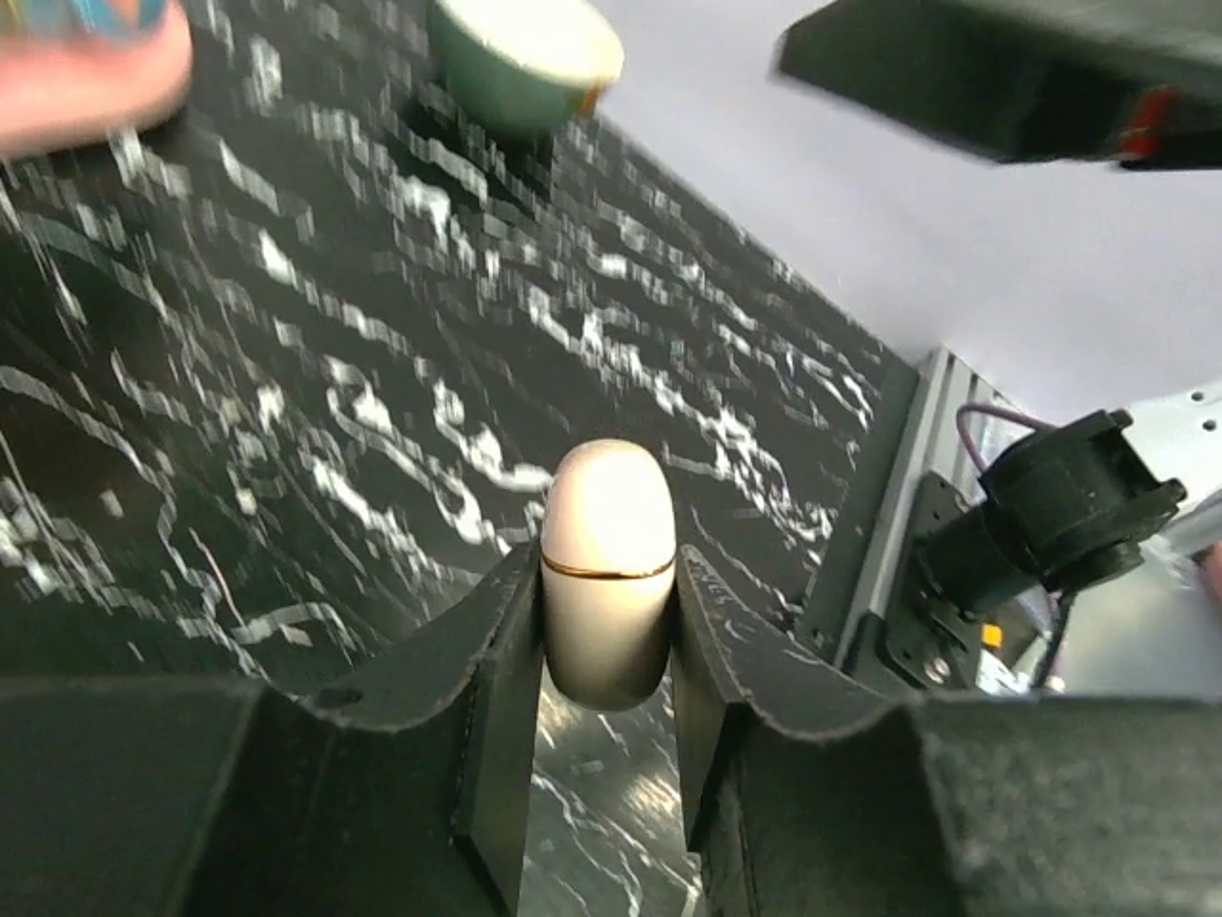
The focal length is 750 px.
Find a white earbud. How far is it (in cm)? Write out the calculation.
Location: (608, 516)
Endpoints: (608, 440), (608, 711)
Size in pixels = 711 - 440 = 271 px
Physical size ≈ 4.6 cm
Distance from the camera = focal length × physical size / size in pixels = 750 × 4.6 / 271 = 12.7 cm
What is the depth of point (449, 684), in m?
0.078
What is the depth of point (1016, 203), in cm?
63.7
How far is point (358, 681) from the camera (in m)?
0.080
